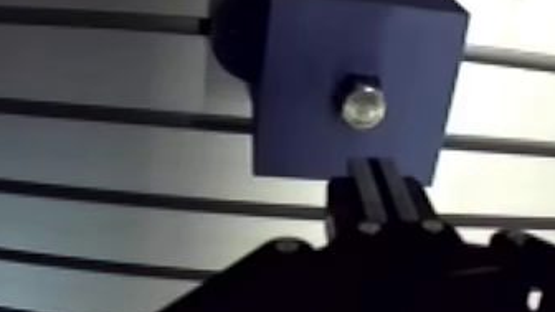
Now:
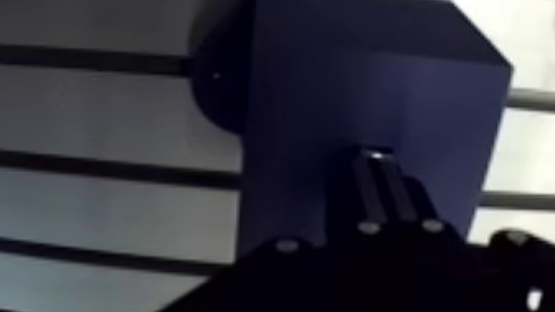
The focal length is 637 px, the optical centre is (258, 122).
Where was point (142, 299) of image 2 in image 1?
[160, 236]
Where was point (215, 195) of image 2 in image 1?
[231, 138]
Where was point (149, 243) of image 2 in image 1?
[168, 182]
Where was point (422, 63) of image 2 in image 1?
[400, 12]
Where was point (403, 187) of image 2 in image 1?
on the gripper
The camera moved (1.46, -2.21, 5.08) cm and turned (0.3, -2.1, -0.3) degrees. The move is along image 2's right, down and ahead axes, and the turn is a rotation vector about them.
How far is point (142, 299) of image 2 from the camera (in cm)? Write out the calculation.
Same point in image 1: (160, 236)
Lens distortion: too large to triangulate
Depth by eye ≈ 30.1 cm
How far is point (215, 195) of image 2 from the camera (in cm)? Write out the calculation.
Same point in image 1: (231, 138)
Lens distortion: small
With the camera's turn undone = (231, 138) rotated by (-0.3, 2.1, 0.3) degrees = (254, 141)
Shift in y = 141 − 195 = -54 px
Pixels from centre = 141 − 122 = 19 px
Depth = (focal length × move down − pixels from centre × move ahead) ÷ shift = (637 × (-2.21) − 19 × 5.08) ÷ (-54) = (-1407.77 − 96.52) ÷ (-54) = -1504.29 ÷ (-54) = 27.9 cm
